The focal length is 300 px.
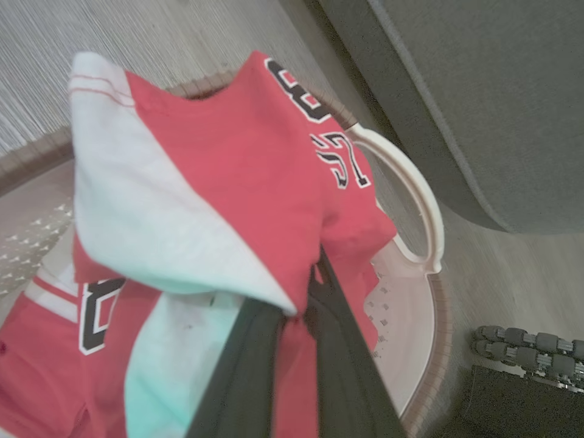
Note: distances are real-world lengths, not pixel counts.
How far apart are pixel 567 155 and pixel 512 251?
1.253 ft

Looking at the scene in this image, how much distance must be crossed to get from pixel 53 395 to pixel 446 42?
34.3 cm

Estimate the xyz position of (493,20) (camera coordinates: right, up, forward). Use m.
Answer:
(0.146, 0.143, 0.199)

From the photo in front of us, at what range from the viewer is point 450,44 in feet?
0.747

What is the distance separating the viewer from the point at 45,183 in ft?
0.407

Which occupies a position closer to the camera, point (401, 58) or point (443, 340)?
point (443, 340)

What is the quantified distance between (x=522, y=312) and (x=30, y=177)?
0.693 metres

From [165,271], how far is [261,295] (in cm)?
2.6

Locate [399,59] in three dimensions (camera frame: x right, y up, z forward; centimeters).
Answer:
(10.0, 14.8, 26.6)

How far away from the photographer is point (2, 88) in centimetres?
23.0

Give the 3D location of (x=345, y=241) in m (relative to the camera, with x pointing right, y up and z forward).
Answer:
(0.019, -0.008, 0.109)

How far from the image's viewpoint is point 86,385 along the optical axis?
14.3 centimetres

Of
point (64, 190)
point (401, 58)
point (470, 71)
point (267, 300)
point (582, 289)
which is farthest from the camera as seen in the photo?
point (582, 289)

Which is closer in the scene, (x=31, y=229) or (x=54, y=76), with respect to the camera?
(x=31, y=229)

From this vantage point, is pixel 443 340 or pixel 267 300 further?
pixel 443 340

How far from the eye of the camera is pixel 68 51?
25.2 centimetres

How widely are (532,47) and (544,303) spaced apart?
0.582 m

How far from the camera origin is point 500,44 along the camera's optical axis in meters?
0.205

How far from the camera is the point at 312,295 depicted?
8.0 cm

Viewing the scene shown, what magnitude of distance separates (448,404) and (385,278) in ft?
0.997

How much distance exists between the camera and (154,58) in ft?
0.931

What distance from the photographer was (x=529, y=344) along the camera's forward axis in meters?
0.328

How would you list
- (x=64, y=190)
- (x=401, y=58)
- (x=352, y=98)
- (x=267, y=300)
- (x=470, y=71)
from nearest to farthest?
(x=267, y=300)
(x=64, y=190)
(x=470, y=71)
(x=401, y=58)
(x=352, y=98)
